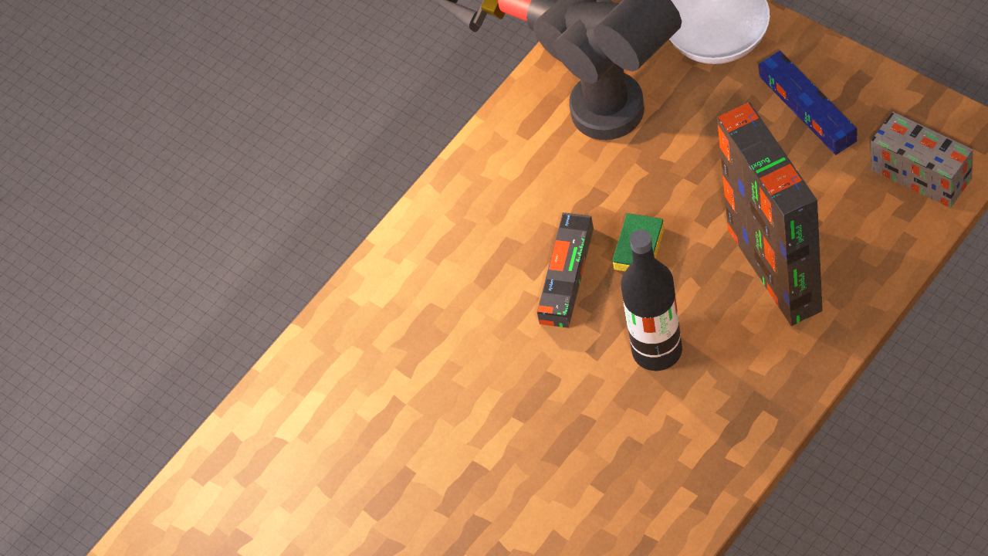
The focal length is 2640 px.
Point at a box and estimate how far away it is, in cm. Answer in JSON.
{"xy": [771, 213], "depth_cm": 375.6}
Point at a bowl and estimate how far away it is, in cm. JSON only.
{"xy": [719, 28], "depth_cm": 425.8}
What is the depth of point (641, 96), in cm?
416.8
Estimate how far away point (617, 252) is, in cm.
402.3
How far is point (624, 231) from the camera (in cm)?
404.2
